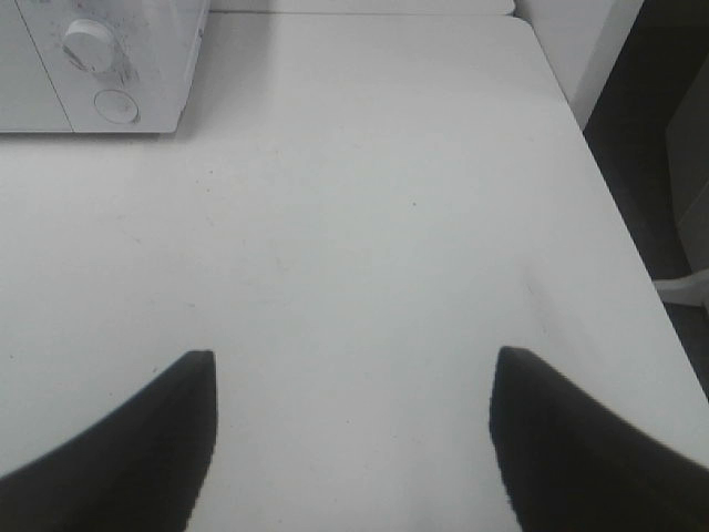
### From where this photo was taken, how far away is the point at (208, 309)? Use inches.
16.5 in

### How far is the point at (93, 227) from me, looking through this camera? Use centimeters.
46.3 cm

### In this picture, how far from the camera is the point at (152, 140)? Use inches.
21.0 in

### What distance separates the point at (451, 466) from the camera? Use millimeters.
353 mm

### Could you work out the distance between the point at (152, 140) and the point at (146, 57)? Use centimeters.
9.8 cm

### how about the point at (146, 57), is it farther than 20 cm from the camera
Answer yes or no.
Yes

